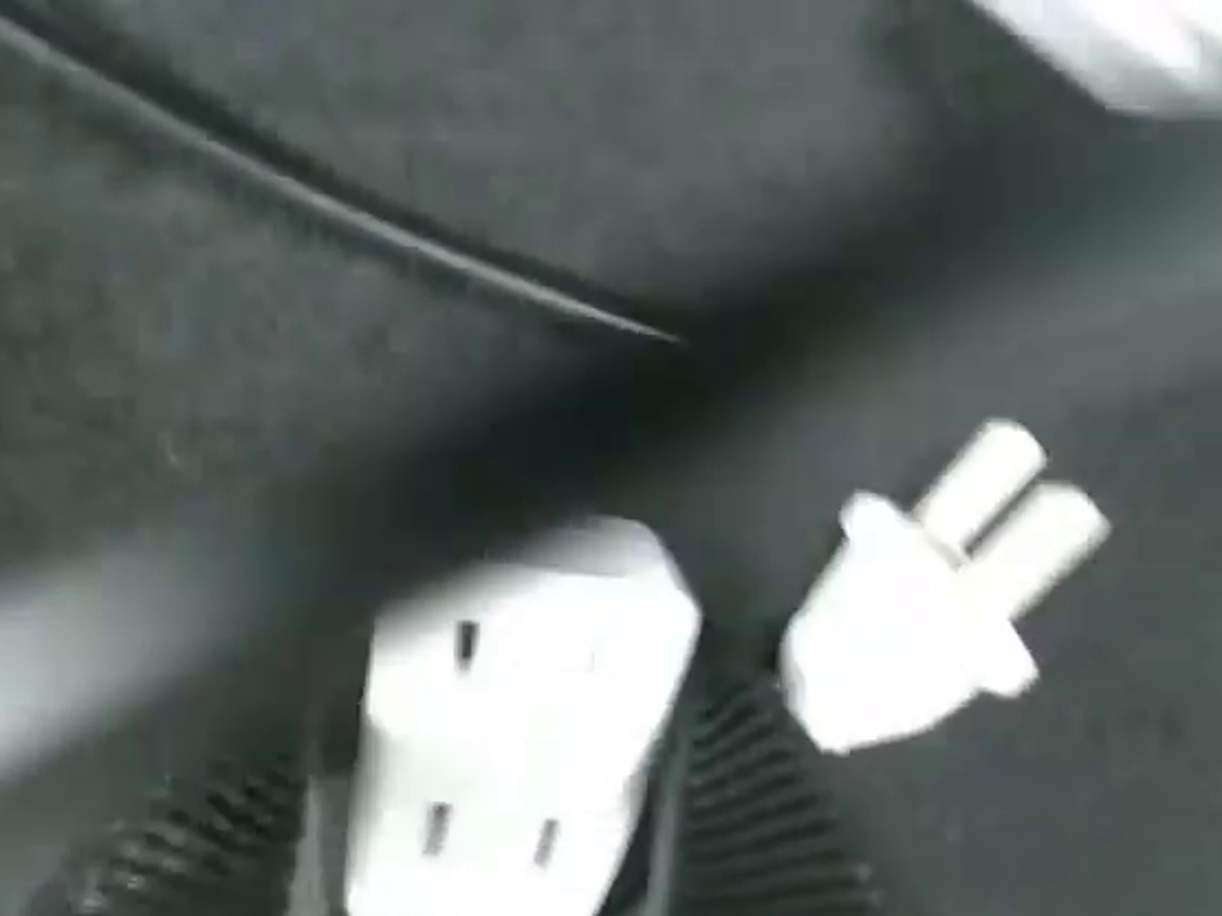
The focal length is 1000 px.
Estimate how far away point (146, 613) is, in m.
0.115
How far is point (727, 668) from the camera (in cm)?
11.8
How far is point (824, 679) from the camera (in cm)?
11.9
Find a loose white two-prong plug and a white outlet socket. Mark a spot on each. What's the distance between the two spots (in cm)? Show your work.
Loose white two-prong plug: pixel (921, 615), depth ≈ 11.4 cm
White outlet socket: pixel (520, 705), depth ≈ 10.9 cm
Gap across the image ≈ 4.7 cm
Depth gap = 11.4 − 10.9 = 0.5 cm
Total distance = √(gap across the image² + depth gap²) = √(4.7² + 0.5²) = 4.7 cm
